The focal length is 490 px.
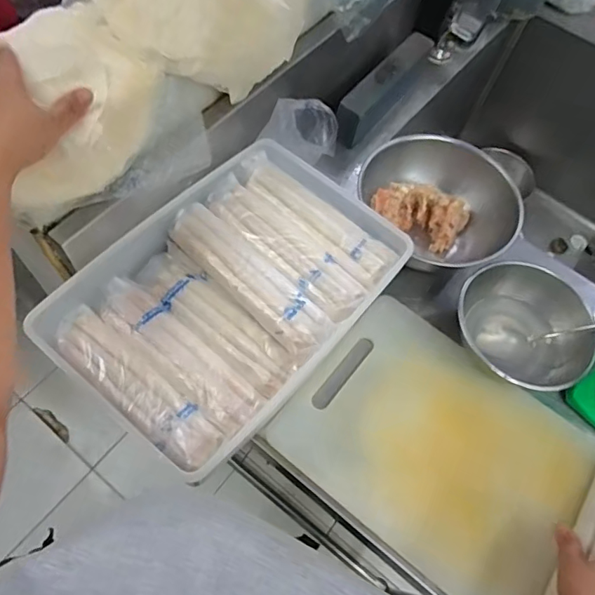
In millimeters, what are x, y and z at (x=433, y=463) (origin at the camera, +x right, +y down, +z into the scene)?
(159, 196, 577)

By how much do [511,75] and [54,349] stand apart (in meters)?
1.182

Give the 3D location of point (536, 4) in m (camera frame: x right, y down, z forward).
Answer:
(0.484, -0.595, 1.059)

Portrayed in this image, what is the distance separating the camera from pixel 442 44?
3.025 ft

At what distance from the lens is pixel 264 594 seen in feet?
0.783

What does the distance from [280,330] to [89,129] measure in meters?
0.276

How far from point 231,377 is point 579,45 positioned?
107.0 cm

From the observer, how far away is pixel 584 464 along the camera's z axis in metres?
0.598

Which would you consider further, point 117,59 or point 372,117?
point 372,117

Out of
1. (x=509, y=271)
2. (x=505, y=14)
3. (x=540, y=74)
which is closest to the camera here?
(x=509, y=271)

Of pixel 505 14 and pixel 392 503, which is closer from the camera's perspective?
pixel 392 503

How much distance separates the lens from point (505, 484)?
0.563 metres

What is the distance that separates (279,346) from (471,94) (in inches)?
37.29

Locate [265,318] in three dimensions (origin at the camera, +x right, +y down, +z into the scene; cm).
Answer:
(-3.8, 2.5, 56.3)

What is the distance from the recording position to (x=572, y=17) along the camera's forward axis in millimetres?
1077

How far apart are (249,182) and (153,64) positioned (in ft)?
0.625

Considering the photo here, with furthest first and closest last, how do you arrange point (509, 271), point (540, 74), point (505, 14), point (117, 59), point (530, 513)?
1. point (540, 74)
2. point (505, 14)
3. point (509, 271)
4. point (530, 513)
5. point (117, 59)

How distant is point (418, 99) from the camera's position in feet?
2.979

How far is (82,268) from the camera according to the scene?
0.527 m

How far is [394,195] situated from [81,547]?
0.609 m

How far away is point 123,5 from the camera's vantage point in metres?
0.508

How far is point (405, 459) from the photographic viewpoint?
1.904 feet

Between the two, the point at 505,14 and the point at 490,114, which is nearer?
the point at 505,14
